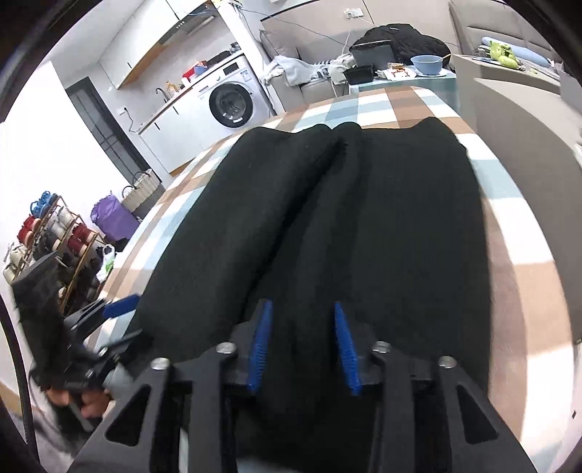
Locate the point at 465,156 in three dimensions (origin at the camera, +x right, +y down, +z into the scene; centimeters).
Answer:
(15.1, -8.7, 14.7)

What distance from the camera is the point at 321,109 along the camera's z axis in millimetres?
438

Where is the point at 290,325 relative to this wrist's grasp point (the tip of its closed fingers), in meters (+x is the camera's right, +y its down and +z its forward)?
(-0.007, 0.007, 0.002)

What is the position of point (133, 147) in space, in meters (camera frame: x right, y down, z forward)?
(-2.315, -1.466, 2.196)

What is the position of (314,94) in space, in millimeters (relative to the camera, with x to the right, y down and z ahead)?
(118, -1237, 1416)

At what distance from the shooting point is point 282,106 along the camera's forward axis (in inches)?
62.87

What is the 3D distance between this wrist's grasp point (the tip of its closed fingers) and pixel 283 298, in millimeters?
21

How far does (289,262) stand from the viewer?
6.45 inches

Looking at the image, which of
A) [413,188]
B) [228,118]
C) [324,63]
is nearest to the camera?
[413,188]

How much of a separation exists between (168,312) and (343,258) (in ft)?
0.509

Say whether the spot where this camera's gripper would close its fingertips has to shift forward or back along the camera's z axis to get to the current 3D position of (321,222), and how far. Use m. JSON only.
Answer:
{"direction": "forward", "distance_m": 0.040}

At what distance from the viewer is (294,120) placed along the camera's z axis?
1.460 feet

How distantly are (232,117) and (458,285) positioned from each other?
2.422 metres

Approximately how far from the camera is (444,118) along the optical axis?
231mm

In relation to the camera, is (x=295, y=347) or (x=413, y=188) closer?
(x=295, y=347)

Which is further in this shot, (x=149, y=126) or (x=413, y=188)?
(x=149, y=126)

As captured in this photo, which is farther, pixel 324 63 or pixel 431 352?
pixel 324 63

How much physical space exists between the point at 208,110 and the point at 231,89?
1.410ft

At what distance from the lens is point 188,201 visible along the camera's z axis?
1.215ft

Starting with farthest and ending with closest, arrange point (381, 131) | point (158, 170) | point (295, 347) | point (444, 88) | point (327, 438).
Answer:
1. point (158, 170)
2. point (444, 88)
3. point (381, 131)
4. point (295, 347)
5. point (327, 438)

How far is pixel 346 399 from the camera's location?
97 mm

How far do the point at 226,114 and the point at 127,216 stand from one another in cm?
139.9

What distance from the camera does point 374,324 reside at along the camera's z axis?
11.5 centimetres

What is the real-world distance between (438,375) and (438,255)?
0.090 m

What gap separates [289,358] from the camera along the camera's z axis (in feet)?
0.390

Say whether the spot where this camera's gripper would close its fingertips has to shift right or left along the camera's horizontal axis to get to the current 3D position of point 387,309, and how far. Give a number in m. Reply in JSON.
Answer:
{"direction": "right", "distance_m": 0.049}

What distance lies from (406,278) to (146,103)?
3.829m
